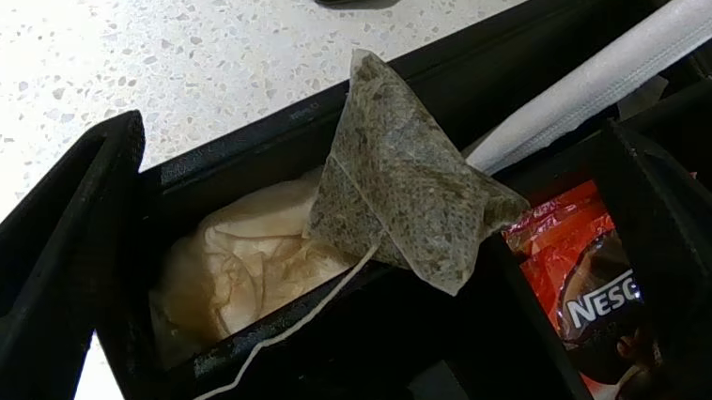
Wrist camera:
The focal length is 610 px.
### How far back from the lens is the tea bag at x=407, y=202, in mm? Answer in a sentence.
Along the camera's viewing axis, the tea bag at x=407, y=202 is 114 millimetres out.

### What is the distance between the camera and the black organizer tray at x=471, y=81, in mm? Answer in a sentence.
The range from the camera to the black organizer tray at x=471, y=81 is 157 millimetres.

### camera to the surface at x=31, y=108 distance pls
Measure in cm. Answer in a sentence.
The z-distance from the camera to the surface at x=31, y=108 is 22.0 centimetres.

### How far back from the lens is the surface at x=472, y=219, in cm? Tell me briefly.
The surface at x=472, y=219 is at a depth of 10.9 centimetres.

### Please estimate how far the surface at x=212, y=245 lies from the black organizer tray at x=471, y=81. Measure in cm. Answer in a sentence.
Measured point to point, the surface at x=212, y=245 and the black organizer tray at x=471, y=81 are 7.8 centimetres apart.

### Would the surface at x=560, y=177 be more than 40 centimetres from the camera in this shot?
No

